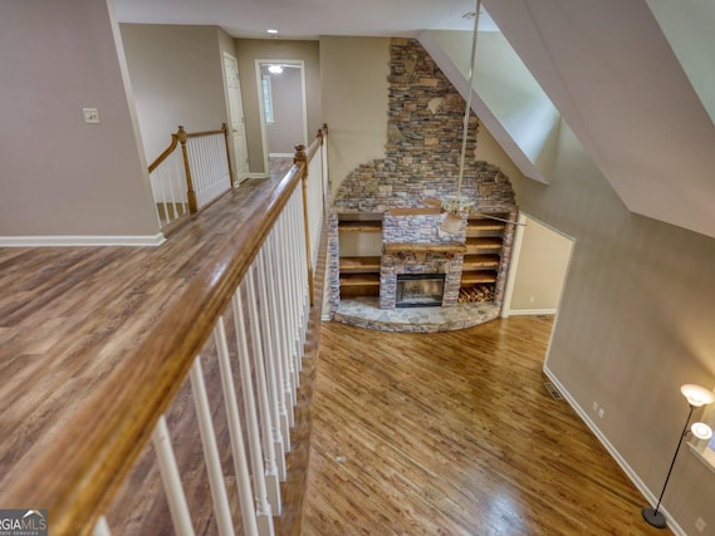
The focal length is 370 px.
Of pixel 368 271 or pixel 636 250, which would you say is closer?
pixel 636 250

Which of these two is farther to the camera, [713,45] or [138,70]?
[138,70]

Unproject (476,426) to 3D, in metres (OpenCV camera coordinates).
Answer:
(1.50, 1.98, 4.57)

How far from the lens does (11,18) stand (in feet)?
10.2

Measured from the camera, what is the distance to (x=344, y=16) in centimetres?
426

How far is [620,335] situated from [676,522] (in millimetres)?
1781

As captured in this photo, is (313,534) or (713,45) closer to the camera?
(713,45)

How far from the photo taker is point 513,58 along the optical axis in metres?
4.72

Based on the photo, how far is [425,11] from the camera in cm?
383

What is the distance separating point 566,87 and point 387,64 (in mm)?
3391

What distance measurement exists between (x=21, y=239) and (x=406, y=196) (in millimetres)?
5040

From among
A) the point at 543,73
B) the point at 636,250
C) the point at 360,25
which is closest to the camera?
the point at 543,73

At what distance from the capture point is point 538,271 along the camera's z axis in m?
7.04

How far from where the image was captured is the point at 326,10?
13.2 ft

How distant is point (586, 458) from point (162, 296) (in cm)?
475

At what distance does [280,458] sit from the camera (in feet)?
3.80

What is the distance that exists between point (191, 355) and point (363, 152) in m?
5.94

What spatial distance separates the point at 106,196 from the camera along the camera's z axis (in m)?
3.69

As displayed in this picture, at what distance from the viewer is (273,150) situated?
10.1m

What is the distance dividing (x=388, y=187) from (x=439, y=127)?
4.16 ft

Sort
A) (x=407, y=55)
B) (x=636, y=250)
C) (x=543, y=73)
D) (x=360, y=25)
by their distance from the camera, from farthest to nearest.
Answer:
1. (x=407, y=55)
2. (x=360, y=25)
3. (x=636, y=250)
4. (x=543, y=73)

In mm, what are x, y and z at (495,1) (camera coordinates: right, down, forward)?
(1081, -2079, 2840)

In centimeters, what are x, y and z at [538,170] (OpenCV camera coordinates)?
(271, -146, 542)
